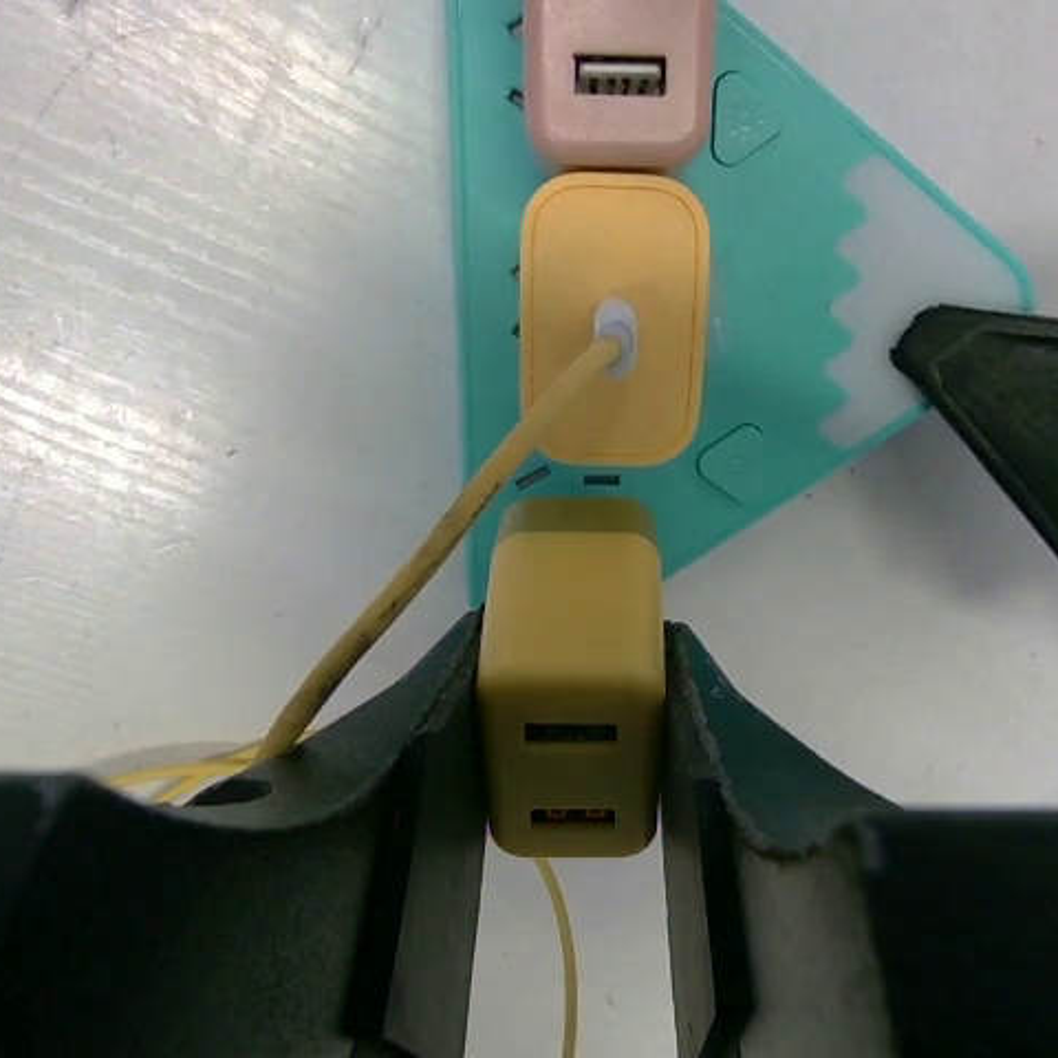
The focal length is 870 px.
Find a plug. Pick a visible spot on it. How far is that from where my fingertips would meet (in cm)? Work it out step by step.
Where the fingertips would meet: pixel (583, 637), depth ~ 14.9 cm
Plug: pixel (618, 71), depth ~ 11.5 cm
Forward = object depth - fingertip depth = 11.5 - 14.9 = -3.4 cm
Right of the fingertips ~ 0.6 cm
Down from the fingertips ~ -8.0 cm
Straight-line distance = sqrt(forward**2 + right**2 + down**2) = sqrt((-3.4)**2 + 0.6**2 + (-8.0)**2) = 8.7 cm
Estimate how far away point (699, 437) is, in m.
0.176
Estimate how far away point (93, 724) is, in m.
0.200
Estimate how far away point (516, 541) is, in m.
0.134
